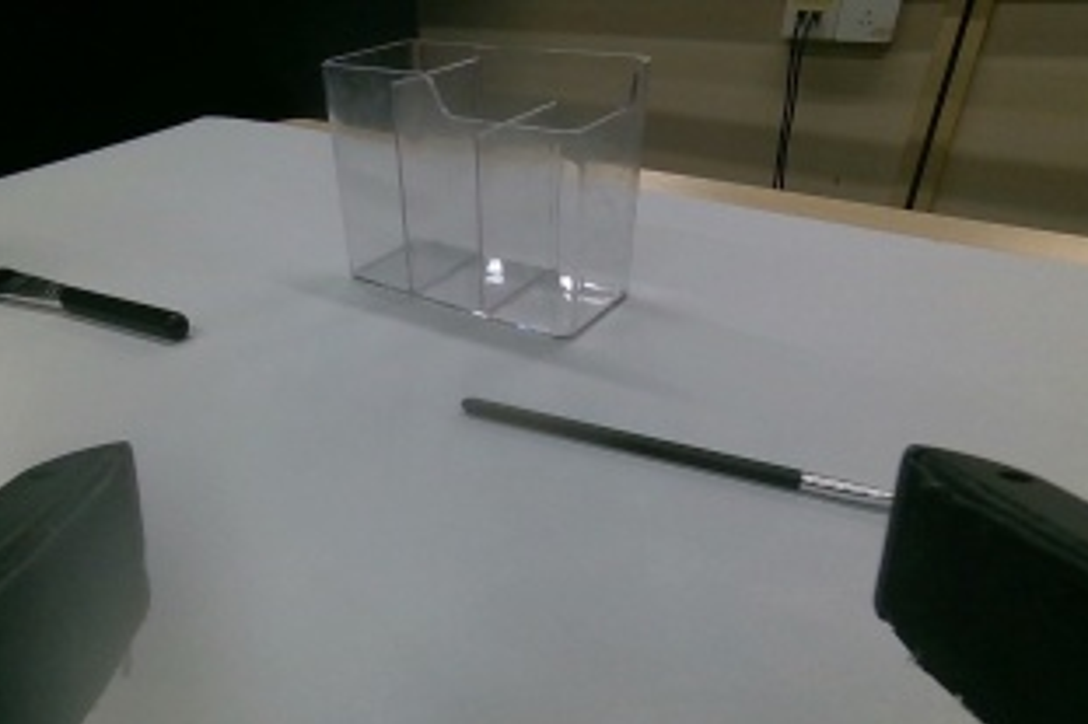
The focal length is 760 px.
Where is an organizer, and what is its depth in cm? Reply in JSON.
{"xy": [488, 183], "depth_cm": 29.6}
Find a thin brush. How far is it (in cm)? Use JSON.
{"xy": [680, 459], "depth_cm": 24.4}
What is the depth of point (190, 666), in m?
0.190
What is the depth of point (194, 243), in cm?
43.2
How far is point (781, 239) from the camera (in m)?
0.388
